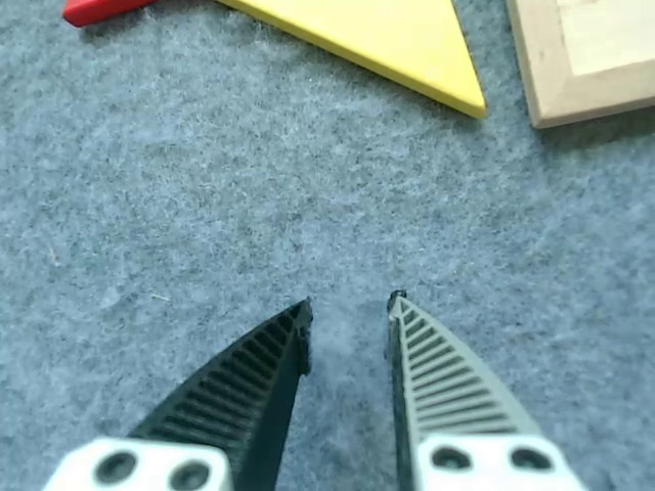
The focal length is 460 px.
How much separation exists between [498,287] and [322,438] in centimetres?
6.5

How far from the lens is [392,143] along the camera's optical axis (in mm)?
132

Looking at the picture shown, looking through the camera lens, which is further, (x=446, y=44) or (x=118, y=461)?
(x=446, y=44)

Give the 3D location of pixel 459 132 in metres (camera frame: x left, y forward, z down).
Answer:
(-0.037, 0.129, -0.032)

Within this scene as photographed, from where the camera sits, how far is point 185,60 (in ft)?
0.477

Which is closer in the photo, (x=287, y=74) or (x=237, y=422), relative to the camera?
(x=237, y=422)

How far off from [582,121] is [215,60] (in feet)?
0.351

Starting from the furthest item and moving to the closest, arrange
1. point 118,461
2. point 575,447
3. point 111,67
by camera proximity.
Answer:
point 111,67, point 575,447, point 118,461

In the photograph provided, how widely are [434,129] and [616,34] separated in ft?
0.167

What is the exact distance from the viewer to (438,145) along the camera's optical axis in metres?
0.130

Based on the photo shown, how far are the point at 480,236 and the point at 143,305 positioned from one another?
0.103 m

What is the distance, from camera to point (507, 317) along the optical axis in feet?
0.410

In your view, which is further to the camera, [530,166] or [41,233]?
[41,233]

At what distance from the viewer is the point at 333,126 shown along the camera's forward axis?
5.34 inches

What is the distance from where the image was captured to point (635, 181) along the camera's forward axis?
12.0cm

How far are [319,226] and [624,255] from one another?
0.081 metres

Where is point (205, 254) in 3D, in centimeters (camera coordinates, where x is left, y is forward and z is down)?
(3.7, 14.2, 0.2)

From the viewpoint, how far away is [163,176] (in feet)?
0.477

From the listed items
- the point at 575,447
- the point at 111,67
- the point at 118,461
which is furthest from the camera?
the point at 111,67

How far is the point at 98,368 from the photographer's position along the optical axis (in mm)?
147

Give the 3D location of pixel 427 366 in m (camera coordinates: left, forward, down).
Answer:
(-0.021, 0.097, 0.025)

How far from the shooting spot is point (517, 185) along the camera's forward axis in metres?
0.126

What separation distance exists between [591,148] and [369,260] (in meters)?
0.065
